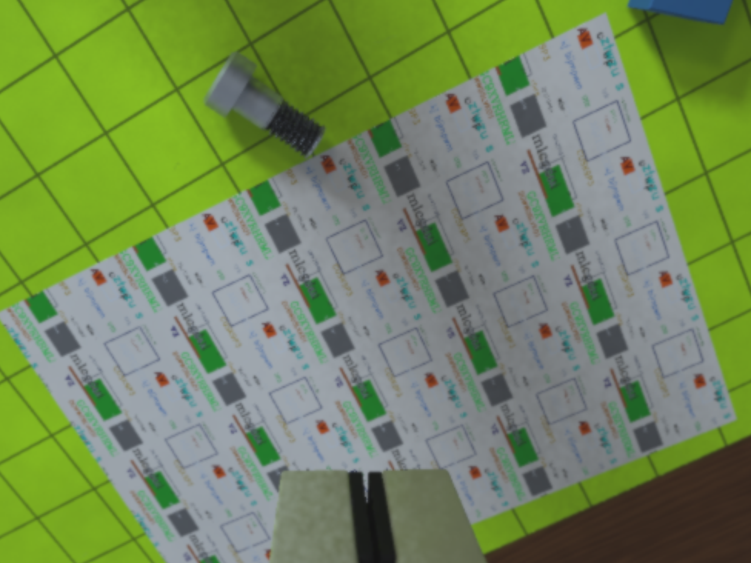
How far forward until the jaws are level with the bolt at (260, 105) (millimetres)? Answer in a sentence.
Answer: Measured along the approach axis, the fingertips are short of the bolt at (260, 105) by 255 mm.
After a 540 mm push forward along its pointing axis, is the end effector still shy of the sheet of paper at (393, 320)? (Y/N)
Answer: N
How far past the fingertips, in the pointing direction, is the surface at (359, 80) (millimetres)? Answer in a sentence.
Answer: The forward offset of the surface at (359, 80) from the gripper's fingertips along the tool axis is 276 mm.
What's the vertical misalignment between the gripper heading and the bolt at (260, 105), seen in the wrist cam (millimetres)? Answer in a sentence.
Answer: Aligning the fingers with the bolt at (260, 105), as seen in the wrist camera, takes a vertical move of 12 mm up.
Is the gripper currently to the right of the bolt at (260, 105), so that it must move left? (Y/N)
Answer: Y
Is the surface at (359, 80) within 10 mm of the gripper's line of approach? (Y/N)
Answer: N
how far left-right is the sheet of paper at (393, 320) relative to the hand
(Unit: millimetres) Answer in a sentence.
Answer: Seen from the wrist camera, the sheet of paper at (393, 320) is offset from the fingertips by 39 mm right.
